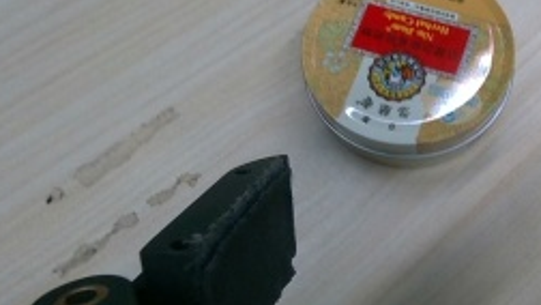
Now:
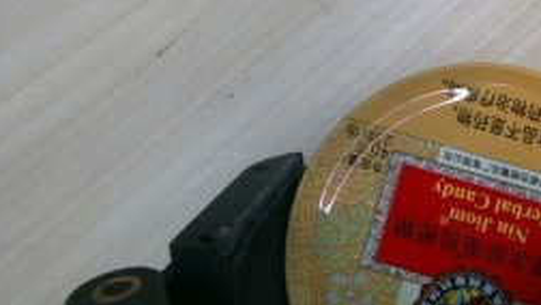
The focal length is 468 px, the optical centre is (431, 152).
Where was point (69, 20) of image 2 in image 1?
out of view
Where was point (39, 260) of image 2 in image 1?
[106, 73]
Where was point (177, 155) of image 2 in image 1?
[225, 6]
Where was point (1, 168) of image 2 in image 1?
[89, 9]
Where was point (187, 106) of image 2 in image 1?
out of view
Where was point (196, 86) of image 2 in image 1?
out of view
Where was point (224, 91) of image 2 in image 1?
out of view
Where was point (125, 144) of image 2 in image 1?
out of view
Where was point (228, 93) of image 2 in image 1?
out of view
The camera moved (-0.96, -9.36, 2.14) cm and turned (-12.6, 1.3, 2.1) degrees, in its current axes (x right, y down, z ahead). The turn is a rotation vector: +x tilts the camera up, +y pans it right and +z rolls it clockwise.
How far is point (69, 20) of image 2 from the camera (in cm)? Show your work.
Match in image 1: out of view, so can't triangulate
Estimated depth ≈ 14.7 cm
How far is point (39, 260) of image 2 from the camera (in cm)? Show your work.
Match in image 1: (106, 73)
Lens distortion: small
Without the rotation = (106, 73) rotated by (12.6, -1.3, -2.1) degrees = (64, -28)
Parallax in y = -28 − 260 = -288 px
Pixels from centre = -28 − 152 = -180 px
Depth = (focal length × move down − pixels from centre × move ahead) / parallax = (468 × (-9.36) − (-180) × 2.14) / (-288) = (-4380.48 − (-385.2)) / (-288) = -3995.28 / (-288) = 13.9 cm
